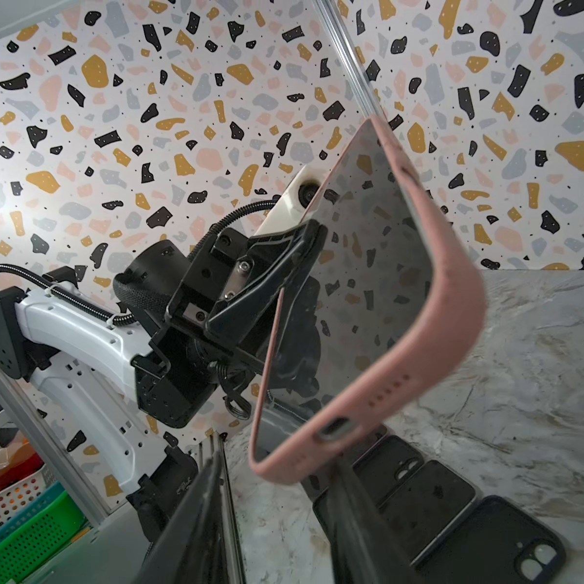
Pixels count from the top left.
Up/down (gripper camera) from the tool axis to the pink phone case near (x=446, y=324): Up.
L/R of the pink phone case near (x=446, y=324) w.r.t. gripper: Right.
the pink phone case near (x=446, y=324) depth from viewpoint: 5 centimeters.
